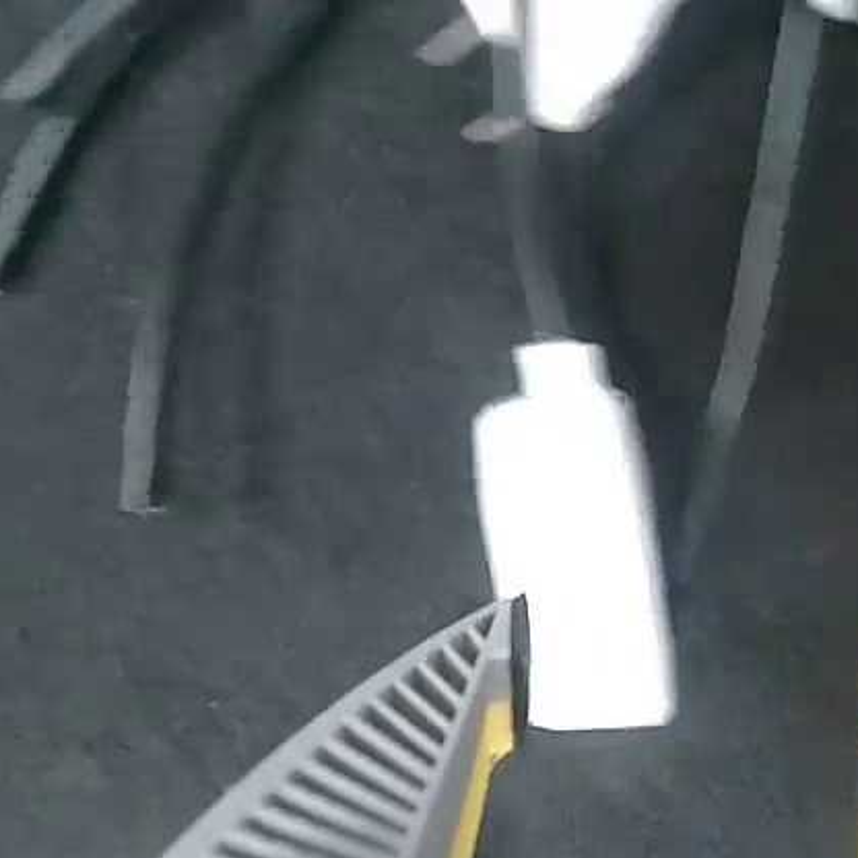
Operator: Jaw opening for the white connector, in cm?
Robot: 2.4 cm.
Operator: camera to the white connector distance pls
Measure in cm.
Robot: 13.3 cm.
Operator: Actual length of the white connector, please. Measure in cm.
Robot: 5.7 cm.
